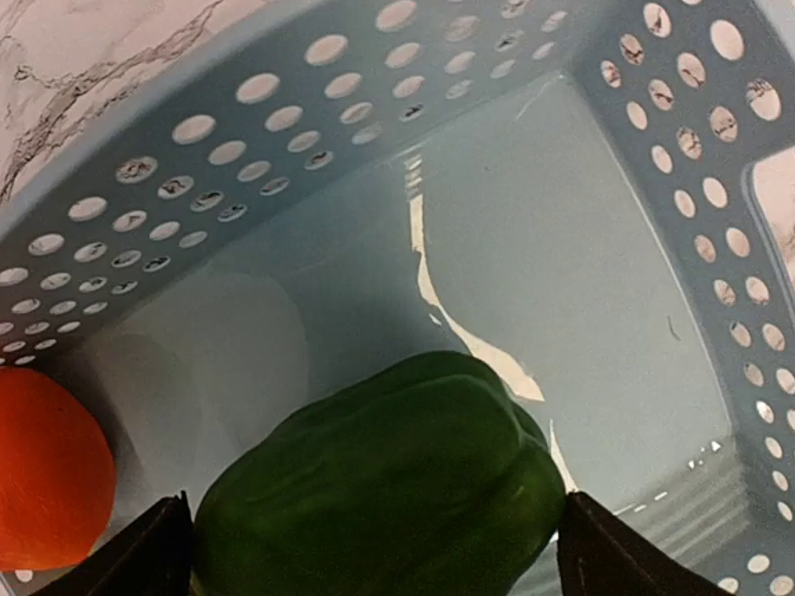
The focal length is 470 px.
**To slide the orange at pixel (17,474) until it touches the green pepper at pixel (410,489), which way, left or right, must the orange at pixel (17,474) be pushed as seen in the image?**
Right

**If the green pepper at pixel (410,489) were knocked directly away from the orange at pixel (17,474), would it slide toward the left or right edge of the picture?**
Right

